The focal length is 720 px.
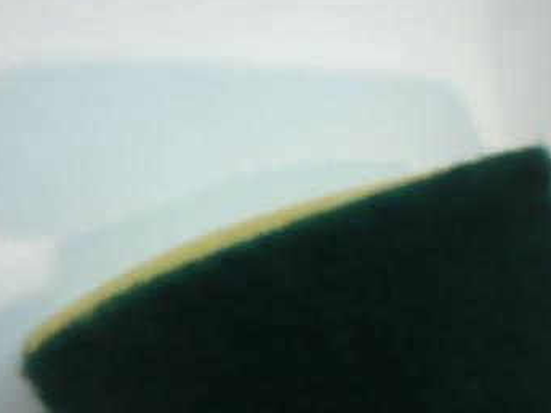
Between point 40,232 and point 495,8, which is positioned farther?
point 495,8

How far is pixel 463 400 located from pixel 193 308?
1.36 inches

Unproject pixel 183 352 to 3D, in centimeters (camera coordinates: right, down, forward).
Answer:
(-0.9, 1.5, 7.5)

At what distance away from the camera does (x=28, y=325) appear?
0.103 m

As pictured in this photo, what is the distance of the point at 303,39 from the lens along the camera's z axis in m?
0.120

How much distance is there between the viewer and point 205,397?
0.249 feet

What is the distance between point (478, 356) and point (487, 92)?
5.7 cm

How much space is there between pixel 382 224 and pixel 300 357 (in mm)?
18

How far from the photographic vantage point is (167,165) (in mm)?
112

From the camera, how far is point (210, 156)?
11.3 centimetres

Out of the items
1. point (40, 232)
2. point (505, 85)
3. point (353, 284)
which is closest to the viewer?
point (353, 284)

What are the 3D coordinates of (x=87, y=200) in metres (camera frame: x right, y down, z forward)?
(-0.027, -0.001, 0.108)

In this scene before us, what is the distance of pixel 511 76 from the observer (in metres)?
0.128

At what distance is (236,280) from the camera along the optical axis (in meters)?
0.078

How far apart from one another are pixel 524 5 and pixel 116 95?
0.243 feet

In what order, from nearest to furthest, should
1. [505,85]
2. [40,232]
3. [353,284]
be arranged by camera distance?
1. [353,284]
2. [40,232]
3. [505,85]

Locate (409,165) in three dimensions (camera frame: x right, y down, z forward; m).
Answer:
(0.022, -0.007, 0.120)

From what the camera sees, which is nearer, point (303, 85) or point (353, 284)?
point (353, 284)

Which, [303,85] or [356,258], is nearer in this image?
[356,258]

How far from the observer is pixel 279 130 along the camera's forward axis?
11.6 centimetres

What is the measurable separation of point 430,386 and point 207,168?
1.93 inches

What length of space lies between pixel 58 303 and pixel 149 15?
4.5 centimetres

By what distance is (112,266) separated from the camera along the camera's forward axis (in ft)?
0.351
